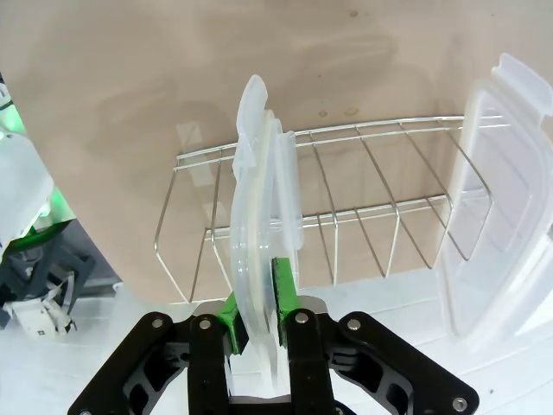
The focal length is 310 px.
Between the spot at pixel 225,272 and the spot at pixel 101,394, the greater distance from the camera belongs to the spot at pixel 225,272.
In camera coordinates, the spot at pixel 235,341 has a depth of 4 inches.
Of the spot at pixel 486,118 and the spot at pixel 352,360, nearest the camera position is the spot at pixel 352,360.
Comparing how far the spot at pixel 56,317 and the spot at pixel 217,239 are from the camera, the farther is the spot at pixel 56,317.
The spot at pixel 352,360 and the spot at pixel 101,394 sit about 3 inches from each other.
